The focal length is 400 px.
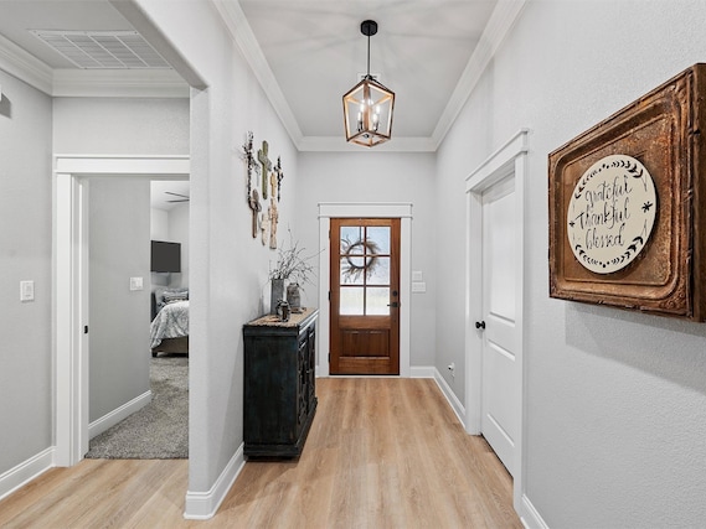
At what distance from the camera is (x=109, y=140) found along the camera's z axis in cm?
274

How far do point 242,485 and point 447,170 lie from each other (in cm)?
323

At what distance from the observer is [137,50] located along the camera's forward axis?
2.42 meters

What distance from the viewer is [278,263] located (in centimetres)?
400

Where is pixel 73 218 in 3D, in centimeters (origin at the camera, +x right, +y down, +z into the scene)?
(-182, -30, 270)

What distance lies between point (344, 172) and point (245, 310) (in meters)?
2.54

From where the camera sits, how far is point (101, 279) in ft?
10.4

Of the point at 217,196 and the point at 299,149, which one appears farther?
the point at 299,149

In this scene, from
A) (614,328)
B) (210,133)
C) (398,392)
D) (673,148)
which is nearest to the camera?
(673,148)

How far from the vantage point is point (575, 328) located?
1525mm

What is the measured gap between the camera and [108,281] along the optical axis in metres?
3.23

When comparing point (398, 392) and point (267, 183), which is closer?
point (267, 183)

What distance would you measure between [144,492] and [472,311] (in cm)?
243

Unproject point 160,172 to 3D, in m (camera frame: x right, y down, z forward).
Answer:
(-1.28, -0.61, 2.74)

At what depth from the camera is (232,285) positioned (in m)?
2.51

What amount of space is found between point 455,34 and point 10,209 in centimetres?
288

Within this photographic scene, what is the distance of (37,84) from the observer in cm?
257

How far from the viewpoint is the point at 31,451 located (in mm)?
2528

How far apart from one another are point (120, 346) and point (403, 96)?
3187mm

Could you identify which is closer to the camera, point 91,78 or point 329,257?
point 91,78

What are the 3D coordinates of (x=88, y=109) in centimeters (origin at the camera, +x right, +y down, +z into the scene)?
(-173, -102, 272)

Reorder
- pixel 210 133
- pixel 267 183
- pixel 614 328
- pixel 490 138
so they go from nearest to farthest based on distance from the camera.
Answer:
pixel 614 328
pixel 210 133
pixel 490 138
pixel 267 183

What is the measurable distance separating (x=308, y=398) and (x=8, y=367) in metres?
1.87
